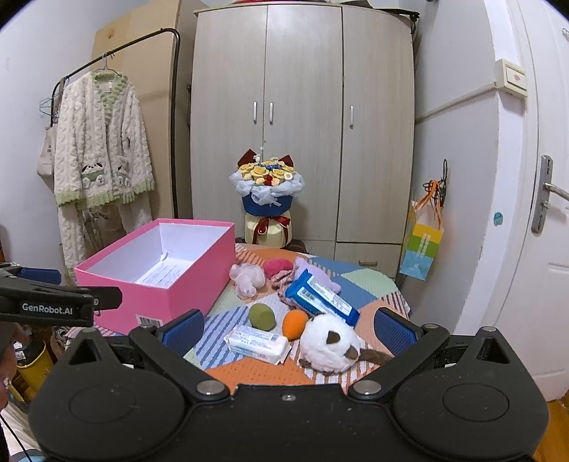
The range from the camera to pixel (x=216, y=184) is 119 centimetres.
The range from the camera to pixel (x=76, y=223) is 91 centimetres.
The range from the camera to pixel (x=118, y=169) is 104 centimetres.
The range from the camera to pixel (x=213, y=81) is 101 centimetres.
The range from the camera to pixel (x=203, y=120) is 108 centimetres.
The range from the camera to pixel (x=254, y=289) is 50 centimetres.
